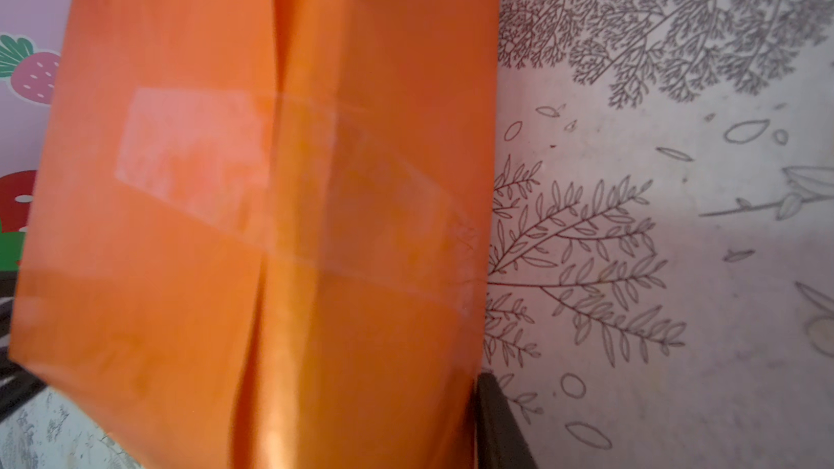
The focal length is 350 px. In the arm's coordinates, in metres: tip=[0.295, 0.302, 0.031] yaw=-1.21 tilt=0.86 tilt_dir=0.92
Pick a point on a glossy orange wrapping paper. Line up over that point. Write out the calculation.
Glossy orange wrapping paper: pixel (249, 294)
Where the gripper would land: (477, 379)
Offset right in the picture ≈ -0.002 m
Offset up in the picture ≈ 0.026 m
Picture right, in the arm's axes = (cos(yaw), sin(yaw)) = (cos(-1.21), sin(-1.21)) = (0.353, -0.936)
Picture up, in the arm's axes = (-sin(yaw), cos(yaw)) = (0.936, 0.353)
Move = offset right × picture right + offset up × picture up = -0.002 × (0.353, -0.936) + 0.026 × (0.936, 0.353) = (0.024, 0.011) m
New position = tip + move = (0.295, 0.302) + (0.024, 0.011) = (0.319, 0.313) m
Length of the move = √(0.024² + 0.011²) = 0.026 m
Lined up before moving (within 0.02 m)? 0.026 ≥ 0.02, so no
